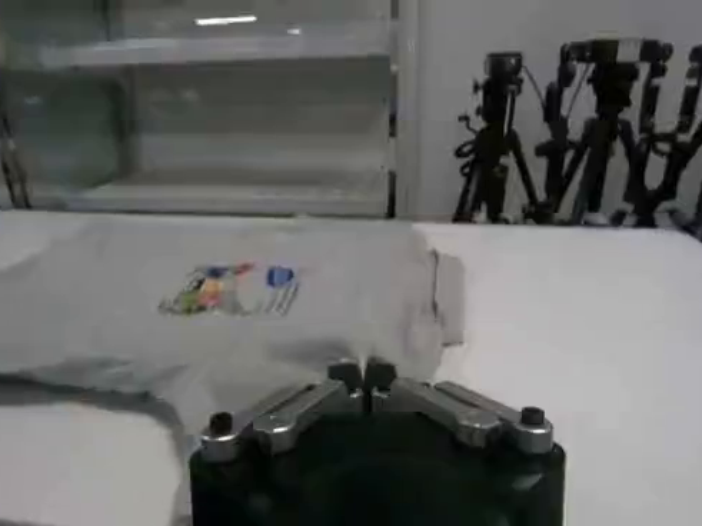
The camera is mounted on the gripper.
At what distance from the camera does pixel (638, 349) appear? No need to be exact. 41 centimeters
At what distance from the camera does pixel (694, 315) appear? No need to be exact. 47 centimeters
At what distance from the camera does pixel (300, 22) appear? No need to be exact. 133 centimeters
